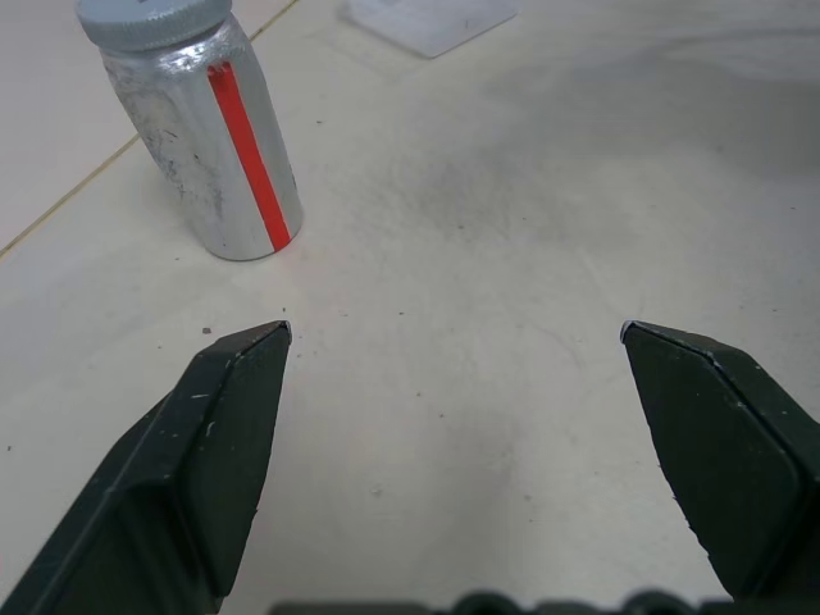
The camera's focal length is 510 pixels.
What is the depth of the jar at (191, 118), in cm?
19.5
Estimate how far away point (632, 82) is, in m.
0.299
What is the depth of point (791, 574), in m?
0.062
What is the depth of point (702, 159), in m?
0.257
